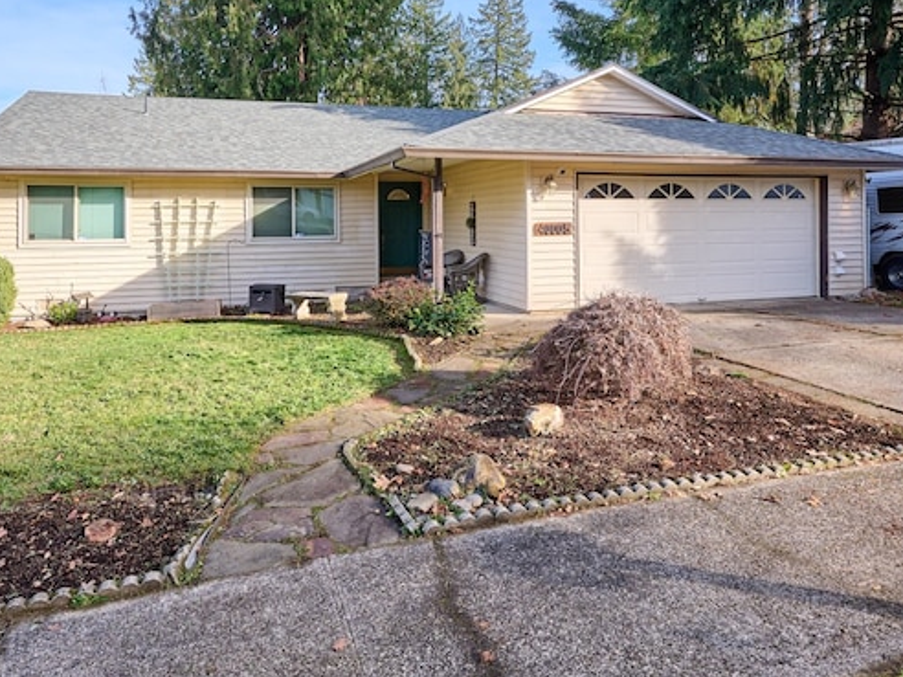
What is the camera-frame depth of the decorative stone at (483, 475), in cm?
349.0
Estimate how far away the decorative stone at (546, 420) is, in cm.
426.4
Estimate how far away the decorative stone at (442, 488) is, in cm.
342.9
